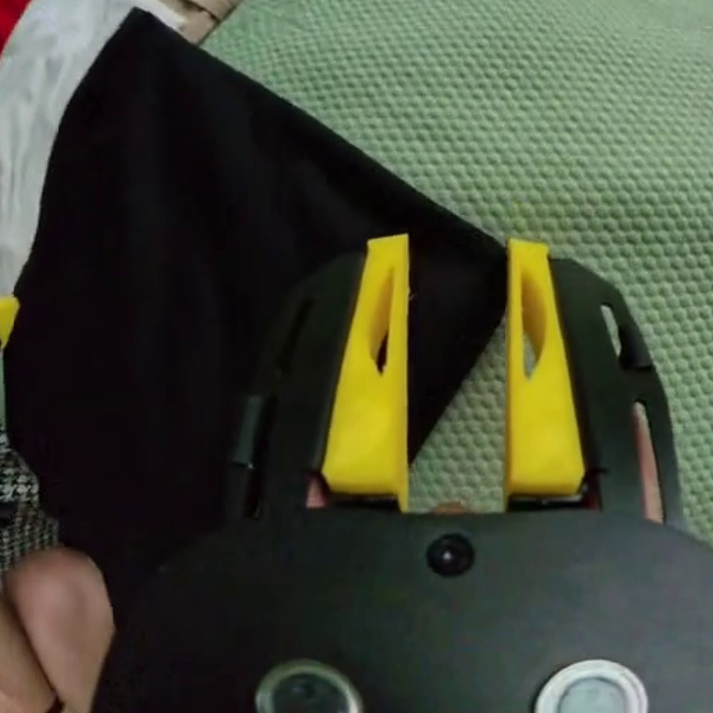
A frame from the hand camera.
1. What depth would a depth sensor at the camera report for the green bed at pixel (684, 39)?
Close to 0.123 metres.
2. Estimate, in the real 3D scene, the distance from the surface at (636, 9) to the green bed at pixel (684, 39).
roughly 0.038 metres
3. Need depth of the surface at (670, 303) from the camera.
The camera is 0.146 metres from the surface at (670, 303).
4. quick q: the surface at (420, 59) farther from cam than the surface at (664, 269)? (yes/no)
Yes
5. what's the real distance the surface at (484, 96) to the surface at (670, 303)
Looks like 0.150 metres.
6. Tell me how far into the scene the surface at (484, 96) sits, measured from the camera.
Close to 0.172 metres.
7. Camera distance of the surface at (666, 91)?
0.133 metres from the camera.
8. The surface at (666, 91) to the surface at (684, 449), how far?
Around 0.199 metres.
